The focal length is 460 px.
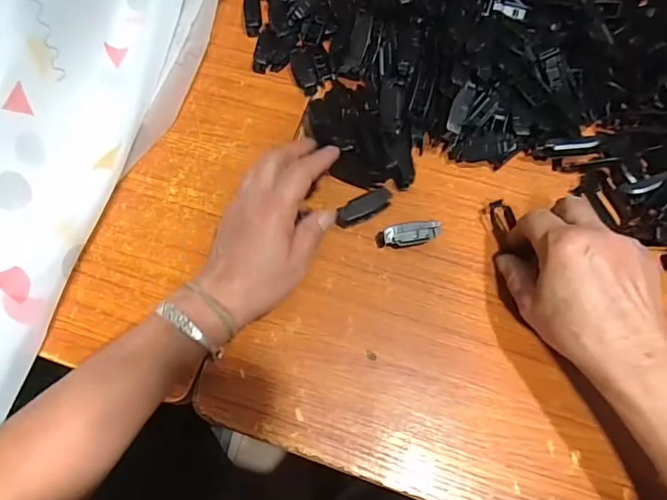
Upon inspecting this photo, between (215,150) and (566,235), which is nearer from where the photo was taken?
(566,235)

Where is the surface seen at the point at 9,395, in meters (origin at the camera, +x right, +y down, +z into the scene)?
(-0.244, 0.109, 0.318)

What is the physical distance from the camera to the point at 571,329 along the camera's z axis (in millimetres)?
300

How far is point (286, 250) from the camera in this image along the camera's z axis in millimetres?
327

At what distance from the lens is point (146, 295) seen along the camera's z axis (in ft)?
1.19

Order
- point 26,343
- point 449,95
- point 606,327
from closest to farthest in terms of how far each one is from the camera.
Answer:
point 606,327 < point 26,343 < point 449,95

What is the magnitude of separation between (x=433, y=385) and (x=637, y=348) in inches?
5.15

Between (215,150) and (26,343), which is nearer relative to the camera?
(26,343)

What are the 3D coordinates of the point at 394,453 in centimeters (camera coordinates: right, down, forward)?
(4.3, 14.8, 32.9)

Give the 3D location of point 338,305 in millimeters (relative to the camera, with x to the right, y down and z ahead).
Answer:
(3, 46, 370)

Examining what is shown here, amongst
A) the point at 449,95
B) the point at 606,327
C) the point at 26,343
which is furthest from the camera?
the point at 449,95

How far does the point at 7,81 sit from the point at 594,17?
1.665 ft

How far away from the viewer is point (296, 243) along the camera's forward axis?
33.9cm

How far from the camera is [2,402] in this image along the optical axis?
31.4 centimetres

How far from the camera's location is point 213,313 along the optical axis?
0.998 ft

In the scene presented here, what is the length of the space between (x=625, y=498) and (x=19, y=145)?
525 mm

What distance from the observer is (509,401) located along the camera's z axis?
350 millimetres

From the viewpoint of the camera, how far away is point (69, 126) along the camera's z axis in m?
0.39

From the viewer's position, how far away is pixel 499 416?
1.134 ft

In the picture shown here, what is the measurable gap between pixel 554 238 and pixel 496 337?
0.09 meters

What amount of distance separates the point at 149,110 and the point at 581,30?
1.304 feet

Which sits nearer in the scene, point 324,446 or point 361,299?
point 324,446

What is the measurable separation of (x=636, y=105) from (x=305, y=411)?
39.3 centimetres
